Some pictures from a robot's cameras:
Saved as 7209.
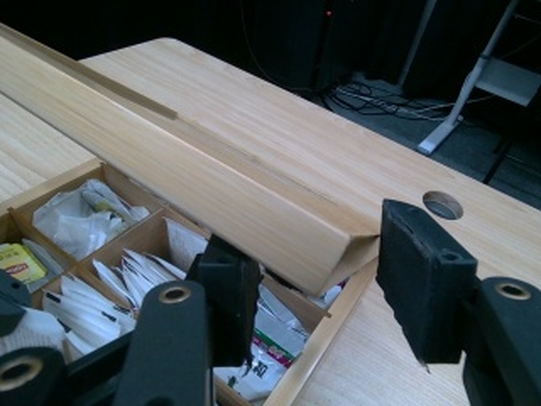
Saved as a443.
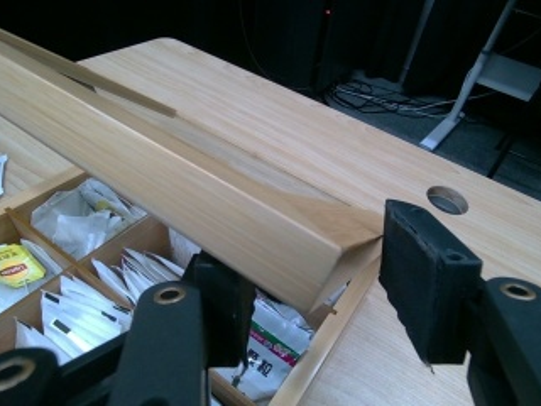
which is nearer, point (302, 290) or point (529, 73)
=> point (302, 290)
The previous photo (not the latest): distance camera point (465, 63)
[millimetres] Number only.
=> 1990
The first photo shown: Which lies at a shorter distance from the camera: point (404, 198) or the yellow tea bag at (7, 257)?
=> yellow tea bag at (7, 257)
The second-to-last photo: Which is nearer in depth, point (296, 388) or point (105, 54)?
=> point (296, 388)
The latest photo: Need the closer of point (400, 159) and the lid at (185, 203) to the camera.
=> lid at (185, 203)
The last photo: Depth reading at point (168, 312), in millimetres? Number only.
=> 64
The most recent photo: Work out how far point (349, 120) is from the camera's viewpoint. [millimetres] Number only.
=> 527
